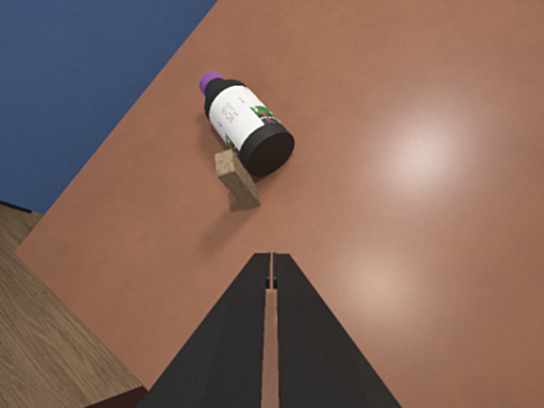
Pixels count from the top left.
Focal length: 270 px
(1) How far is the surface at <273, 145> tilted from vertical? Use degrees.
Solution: 0
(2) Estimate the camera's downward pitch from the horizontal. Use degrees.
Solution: 65
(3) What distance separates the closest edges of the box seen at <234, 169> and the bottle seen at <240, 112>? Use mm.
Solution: 4
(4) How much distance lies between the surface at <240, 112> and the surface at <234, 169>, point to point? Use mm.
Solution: 77
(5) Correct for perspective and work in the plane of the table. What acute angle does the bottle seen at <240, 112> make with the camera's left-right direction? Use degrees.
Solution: 56
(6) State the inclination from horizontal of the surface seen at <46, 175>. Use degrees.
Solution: 90
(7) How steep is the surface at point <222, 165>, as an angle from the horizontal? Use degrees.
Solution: 0
